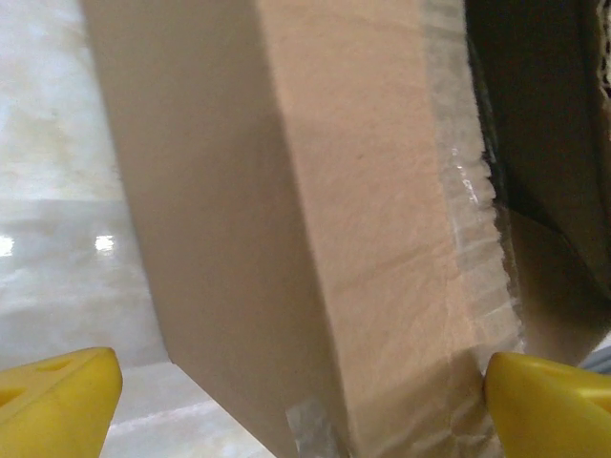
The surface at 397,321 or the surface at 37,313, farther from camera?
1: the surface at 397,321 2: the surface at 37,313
2
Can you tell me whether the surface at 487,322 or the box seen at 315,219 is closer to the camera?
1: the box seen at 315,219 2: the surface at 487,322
1
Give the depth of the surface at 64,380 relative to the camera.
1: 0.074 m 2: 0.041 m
1
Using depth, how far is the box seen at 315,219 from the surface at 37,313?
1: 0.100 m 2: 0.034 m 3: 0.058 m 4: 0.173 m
4
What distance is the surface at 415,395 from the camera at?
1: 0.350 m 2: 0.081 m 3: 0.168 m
2
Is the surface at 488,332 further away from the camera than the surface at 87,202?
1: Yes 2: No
2
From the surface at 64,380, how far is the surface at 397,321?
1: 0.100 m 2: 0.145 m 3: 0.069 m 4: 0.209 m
3
